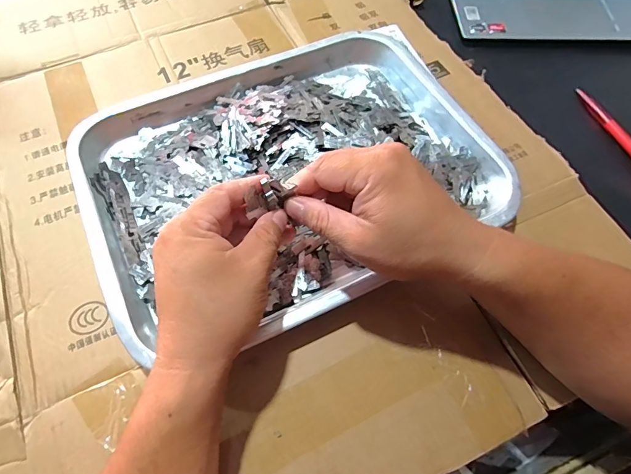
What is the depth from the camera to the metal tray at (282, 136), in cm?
35.9
